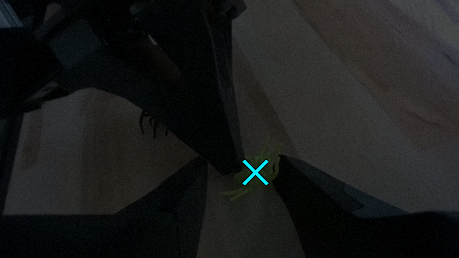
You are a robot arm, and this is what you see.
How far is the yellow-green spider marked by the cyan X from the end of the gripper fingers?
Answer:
I'd put it at 1.0 cm.
